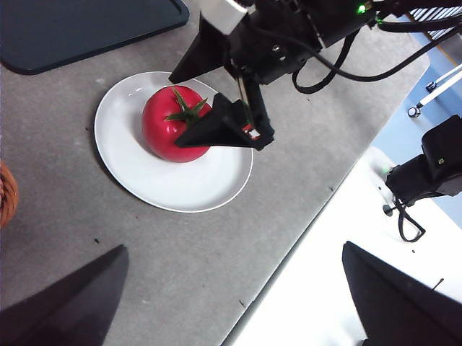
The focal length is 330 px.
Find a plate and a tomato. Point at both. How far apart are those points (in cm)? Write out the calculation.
Plate: at (199, 185), depth ≈ 38.4 cm
Tomato: at (172, 104), depth ≈ 34.3 cm
Difference in the image plane ≈ 9.0 cm
Depth difference = 38.4 - 34.3 = 4.1 cm
Straight-line distance = sqrt(difference in the image plane^2 + depth difference^2) = sqrt(9.0^2 + 4.1^2) = 9.9 cm
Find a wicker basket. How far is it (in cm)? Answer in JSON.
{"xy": [9, 187], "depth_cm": 24.2}
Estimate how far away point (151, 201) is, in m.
0.35
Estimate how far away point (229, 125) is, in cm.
29.8
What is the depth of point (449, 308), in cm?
7.6
